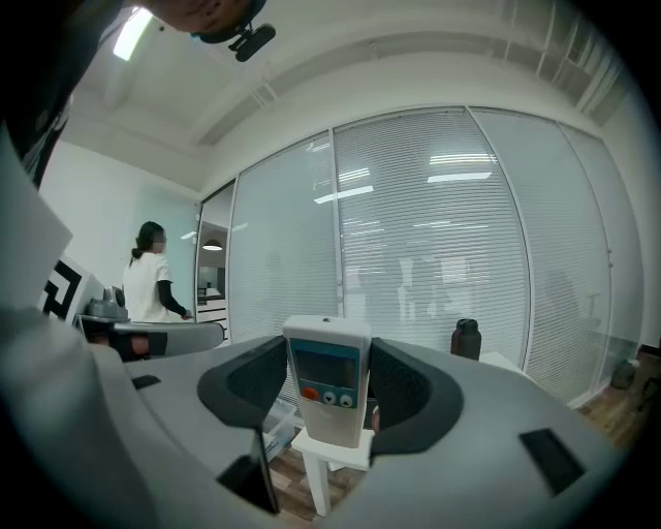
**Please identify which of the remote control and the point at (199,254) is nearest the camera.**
The remote control, it seems.

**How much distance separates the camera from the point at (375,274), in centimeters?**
I'd say 82.2 centimeters.

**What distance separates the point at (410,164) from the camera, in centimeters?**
About 79.0 centimeters from the camera.

